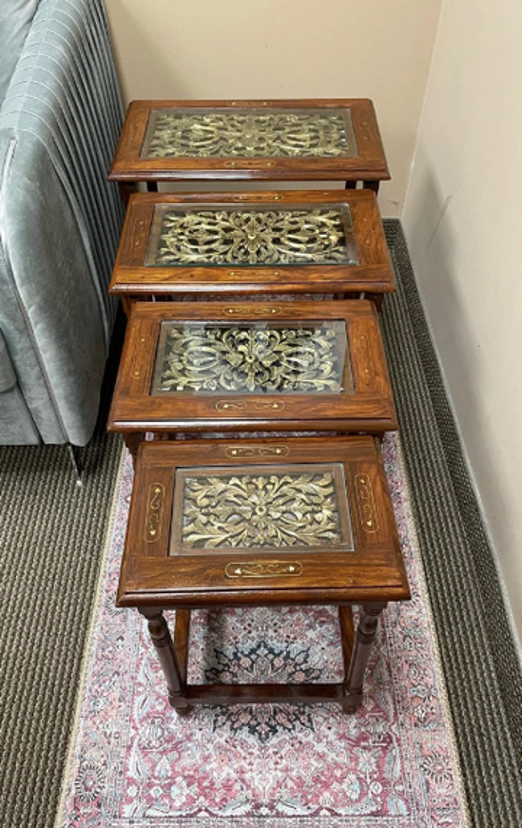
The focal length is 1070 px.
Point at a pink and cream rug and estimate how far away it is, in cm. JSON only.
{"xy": [261, 737], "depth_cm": 166.4}
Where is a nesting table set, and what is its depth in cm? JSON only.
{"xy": [257, 379], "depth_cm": 165.8}
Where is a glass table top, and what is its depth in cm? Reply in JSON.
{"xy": [248, 134], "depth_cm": 203.9}
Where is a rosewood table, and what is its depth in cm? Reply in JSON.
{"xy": [260, 547], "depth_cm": 147.2}
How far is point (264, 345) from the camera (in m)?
1.707
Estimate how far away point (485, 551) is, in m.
1.878
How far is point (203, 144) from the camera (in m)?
2.020
